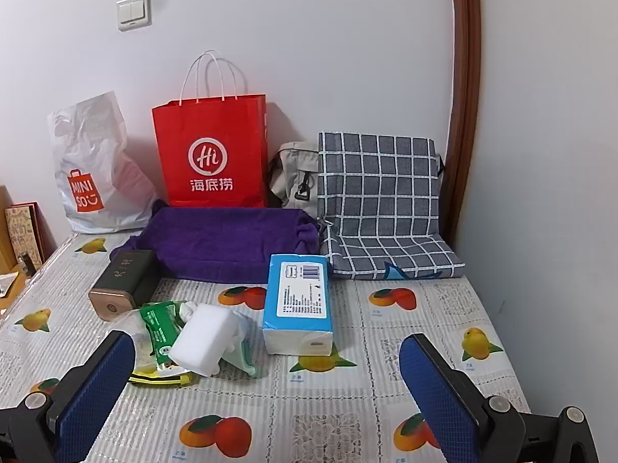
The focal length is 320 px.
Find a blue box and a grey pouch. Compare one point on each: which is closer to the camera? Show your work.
Blue box: at (296, 326), depth ~ 38.0 cm
Grey pouch: at (293, 169), depth ~ 66.6 cm
Compare the depths: 38.0 < 66.6
Closer to the camera: blue box
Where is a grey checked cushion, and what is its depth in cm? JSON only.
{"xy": [376, 182], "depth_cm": 59.9}
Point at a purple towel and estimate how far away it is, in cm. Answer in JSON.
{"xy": [225, 245], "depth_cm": 63.0}
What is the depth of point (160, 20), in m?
0.584
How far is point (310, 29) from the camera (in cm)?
59.1
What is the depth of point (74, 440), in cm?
6.0
